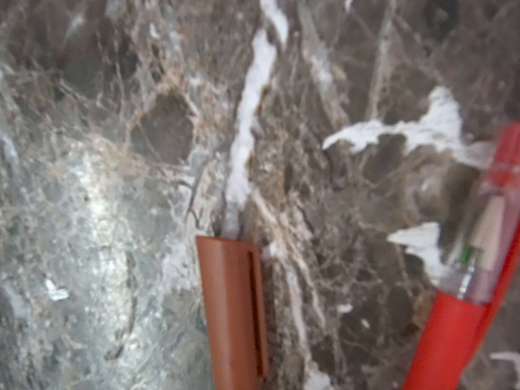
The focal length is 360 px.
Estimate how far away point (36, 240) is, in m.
0.10
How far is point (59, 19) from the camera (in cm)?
9.0
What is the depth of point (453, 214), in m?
0.09
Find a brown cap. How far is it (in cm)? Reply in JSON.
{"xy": [230, 260], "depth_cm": 8.3}
